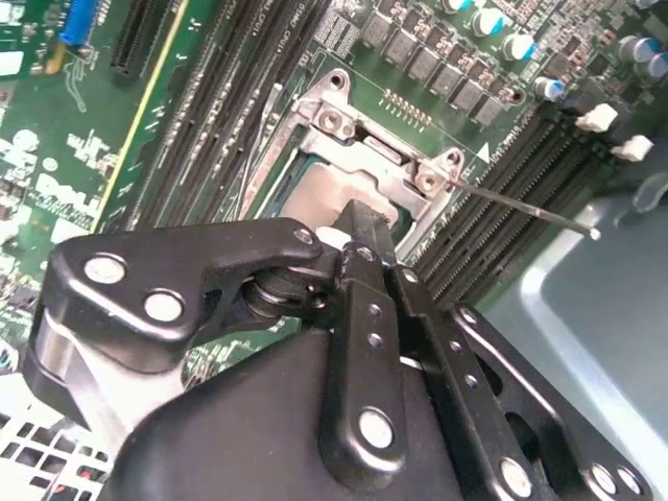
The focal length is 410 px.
[request] What's the camera depth reading for the spot at pixel (597, 316)? Give it in cm.
[reply] Approx. 15.7cm.
[request] The spot at pixel (224, 403): less than 9cm from camera? Yes or no?
[reply] Yes.
[request] Tell me how far it is between the spot at pixel (455, 30) and the spot at pixel (224, 403). Give it in cm.
[reply] Approx. 14.8cm.
[request] Please compute the straight-line distance between the spot at pixel (597, 316) and the spot at pixel (41, 335). Give it in cm.
[reply] Approx. 17.5cm.
